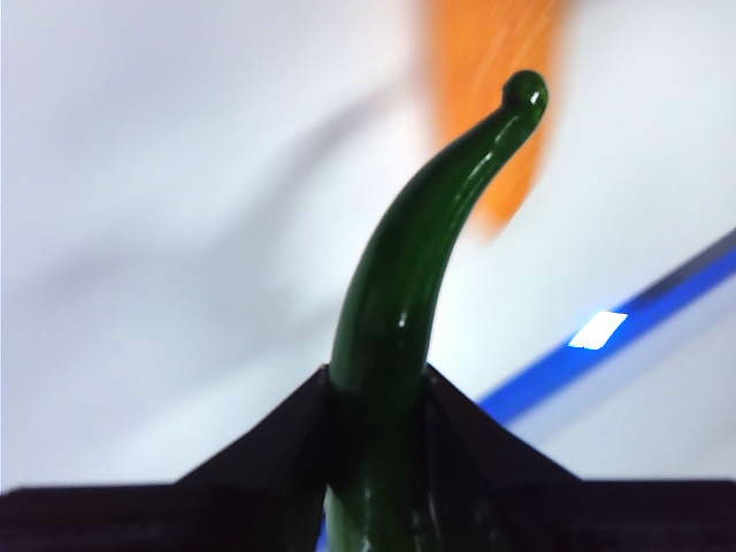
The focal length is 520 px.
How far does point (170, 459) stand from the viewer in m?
0.222

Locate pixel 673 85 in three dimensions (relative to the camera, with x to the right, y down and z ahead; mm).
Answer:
(142, -91, 251)

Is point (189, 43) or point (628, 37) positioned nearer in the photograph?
point (189, 43)

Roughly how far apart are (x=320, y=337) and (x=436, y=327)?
0.180 ft

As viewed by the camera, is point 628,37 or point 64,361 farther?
point 628,37

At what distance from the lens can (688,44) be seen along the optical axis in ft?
0.811

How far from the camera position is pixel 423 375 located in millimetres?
120

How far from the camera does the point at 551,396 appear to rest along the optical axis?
0.262 m

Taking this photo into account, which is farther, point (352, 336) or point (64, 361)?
point (64, 361)

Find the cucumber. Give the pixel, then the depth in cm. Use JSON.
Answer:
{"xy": [414, 265], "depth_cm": 10.9}

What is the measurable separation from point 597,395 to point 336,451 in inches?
7.91

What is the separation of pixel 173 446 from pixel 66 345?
0.196 feet

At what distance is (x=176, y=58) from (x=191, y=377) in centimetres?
12.7

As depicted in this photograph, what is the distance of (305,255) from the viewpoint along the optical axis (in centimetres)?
22.1

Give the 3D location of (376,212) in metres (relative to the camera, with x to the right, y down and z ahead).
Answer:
(0.000, -0.028, 0.225)

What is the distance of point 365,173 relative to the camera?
22.0cm

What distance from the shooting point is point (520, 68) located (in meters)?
0.213

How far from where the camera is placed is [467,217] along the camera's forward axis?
0.118 m
